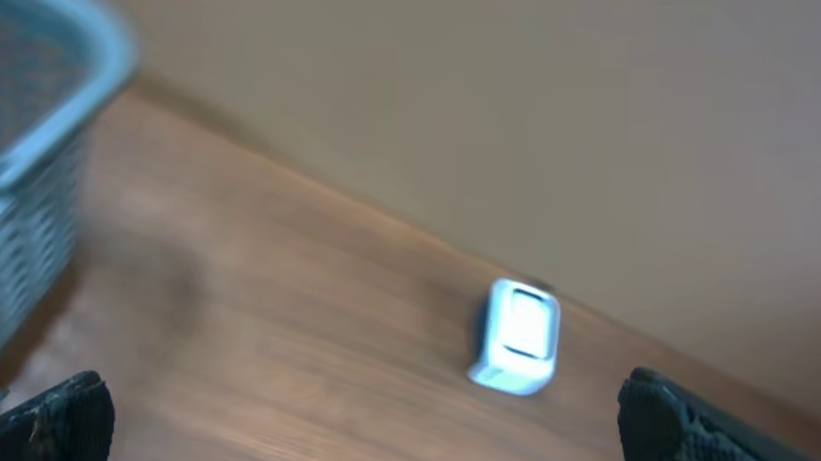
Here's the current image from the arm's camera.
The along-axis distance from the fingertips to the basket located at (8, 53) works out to 13.3 in.
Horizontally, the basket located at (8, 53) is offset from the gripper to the left.
